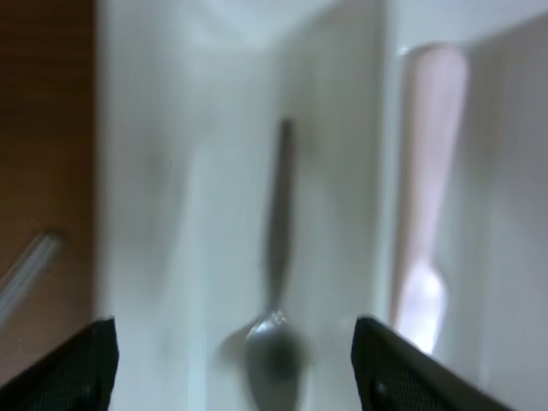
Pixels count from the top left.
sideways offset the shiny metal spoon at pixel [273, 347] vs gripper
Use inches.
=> 0.7 in to the right
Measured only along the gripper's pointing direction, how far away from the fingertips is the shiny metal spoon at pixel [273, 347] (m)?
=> 0.058 m
